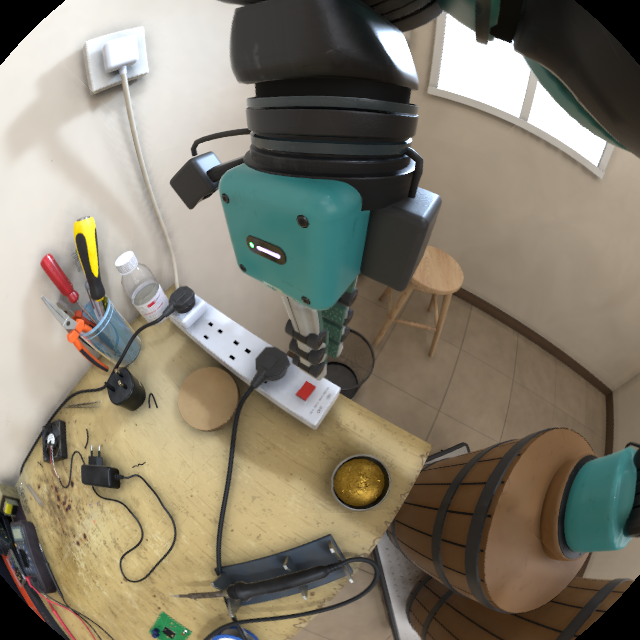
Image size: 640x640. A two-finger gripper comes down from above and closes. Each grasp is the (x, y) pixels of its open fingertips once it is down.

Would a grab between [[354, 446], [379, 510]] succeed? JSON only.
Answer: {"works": true}

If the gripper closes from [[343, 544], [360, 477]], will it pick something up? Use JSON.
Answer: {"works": false, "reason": "finger_hits_object"}

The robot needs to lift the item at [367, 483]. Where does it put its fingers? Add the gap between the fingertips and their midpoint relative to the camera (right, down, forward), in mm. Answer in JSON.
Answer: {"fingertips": [[350, 516], [363, 447]], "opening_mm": 85, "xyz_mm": [42, 184, 236]}

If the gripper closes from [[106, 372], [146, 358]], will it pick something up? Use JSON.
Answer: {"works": false, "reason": "misses"}

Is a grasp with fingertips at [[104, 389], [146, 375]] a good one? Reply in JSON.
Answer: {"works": true}

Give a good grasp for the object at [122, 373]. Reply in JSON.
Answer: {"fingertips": [[112, 411], [135, 366]]}

